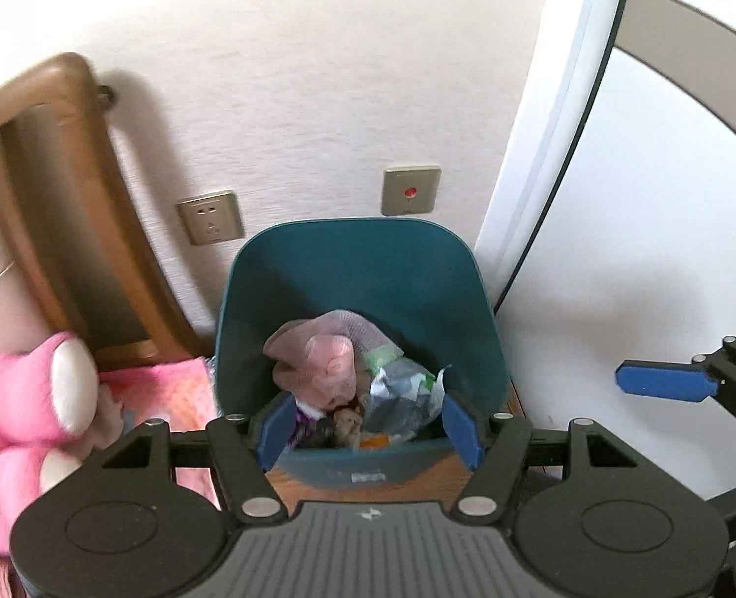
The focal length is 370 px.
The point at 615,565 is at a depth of 35 millimetres.
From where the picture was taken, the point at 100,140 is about 258 millimetres away.
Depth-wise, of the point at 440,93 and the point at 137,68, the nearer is the point at 137,68.
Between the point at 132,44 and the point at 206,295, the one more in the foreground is the point at 132,44.
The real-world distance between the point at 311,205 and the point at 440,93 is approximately 228 millimetres.
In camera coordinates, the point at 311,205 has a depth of 488 millimetres.
